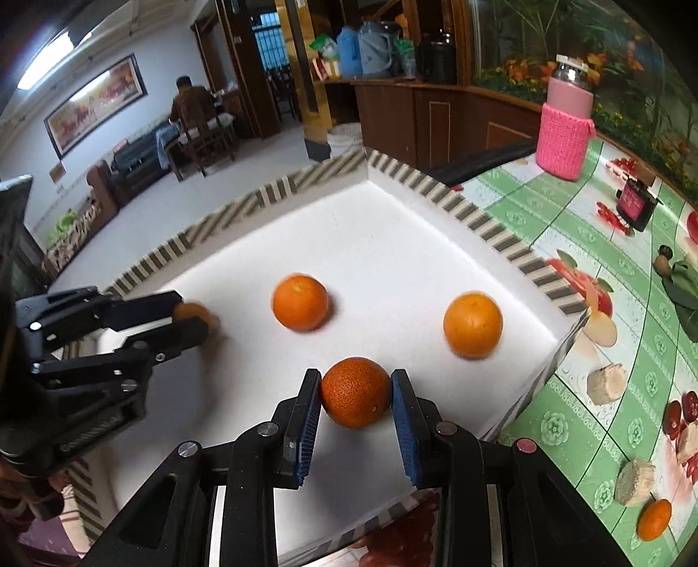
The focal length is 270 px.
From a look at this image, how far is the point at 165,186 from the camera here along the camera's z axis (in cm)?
262.2

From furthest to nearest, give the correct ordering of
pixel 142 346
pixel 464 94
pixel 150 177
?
pixel 150 177
pixel 464 94
pixel 142 346

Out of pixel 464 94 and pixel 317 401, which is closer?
pixel 317 401

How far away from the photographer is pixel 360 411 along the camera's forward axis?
104 millimetres

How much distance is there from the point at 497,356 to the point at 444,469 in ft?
0.319

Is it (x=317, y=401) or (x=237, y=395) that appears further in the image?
(x=237, y=395)

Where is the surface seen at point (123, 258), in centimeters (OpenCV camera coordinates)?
(-209.2, -47.9, 177.5)

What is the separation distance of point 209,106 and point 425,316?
325.1cm

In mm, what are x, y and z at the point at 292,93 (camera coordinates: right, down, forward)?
(-846, -3146, 2894)

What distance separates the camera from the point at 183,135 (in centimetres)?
202.7

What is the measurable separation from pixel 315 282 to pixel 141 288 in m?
0.162

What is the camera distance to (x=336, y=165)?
21.0 cm

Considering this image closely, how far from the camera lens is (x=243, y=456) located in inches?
2.50

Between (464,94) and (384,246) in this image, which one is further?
(464,94)

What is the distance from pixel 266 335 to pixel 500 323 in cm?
13.4

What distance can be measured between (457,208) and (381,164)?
8.8 centimetres

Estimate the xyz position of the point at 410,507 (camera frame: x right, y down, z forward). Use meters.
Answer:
(0.022, 0.072, 0.078)

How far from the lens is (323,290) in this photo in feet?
0.488

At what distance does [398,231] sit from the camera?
199 millimetres

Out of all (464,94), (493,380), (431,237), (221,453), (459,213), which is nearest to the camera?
(221,453)

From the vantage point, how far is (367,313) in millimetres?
163

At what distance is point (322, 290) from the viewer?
5.82 inches

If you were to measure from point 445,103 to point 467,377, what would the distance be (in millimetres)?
1348
